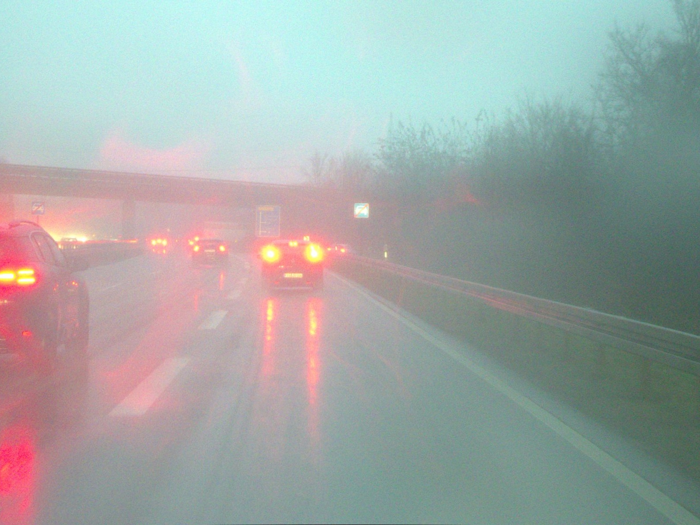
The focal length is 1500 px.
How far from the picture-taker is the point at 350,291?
63.9 m

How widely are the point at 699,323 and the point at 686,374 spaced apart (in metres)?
22.9

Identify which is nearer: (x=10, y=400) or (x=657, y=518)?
(x=657, y=518)

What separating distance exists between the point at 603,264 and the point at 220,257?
80.3ft

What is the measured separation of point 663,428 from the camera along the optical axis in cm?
1182

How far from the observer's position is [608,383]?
15.4 metres

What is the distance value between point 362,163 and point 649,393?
49.9 meters

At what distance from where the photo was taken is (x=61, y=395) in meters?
14.6

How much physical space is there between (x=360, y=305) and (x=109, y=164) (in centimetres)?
1225

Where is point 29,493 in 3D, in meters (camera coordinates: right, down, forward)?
(-3.09, 2.21, 14.43)

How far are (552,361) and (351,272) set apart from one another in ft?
150

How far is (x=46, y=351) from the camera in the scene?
1451cm

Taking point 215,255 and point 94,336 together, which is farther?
point 215,255

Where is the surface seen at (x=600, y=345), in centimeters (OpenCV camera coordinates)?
(333, 110, 1999)

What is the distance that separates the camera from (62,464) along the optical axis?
14.5 m

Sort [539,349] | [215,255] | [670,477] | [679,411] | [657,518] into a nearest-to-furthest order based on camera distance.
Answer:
[657,518] < [670,477] < [679,411] < [539,349] < [215,255]

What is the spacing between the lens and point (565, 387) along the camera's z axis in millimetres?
14931

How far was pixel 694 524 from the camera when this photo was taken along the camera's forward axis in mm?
8089

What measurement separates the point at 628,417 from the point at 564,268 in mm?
38721

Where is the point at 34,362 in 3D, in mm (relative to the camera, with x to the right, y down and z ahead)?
(-3088, 972, 14630)

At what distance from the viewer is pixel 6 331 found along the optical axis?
14518 millimetres

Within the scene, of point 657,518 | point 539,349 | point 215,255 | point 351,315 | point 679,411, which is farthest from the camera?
point 215,255

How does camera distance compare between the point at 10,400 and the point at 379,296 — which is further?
the point at 379,296
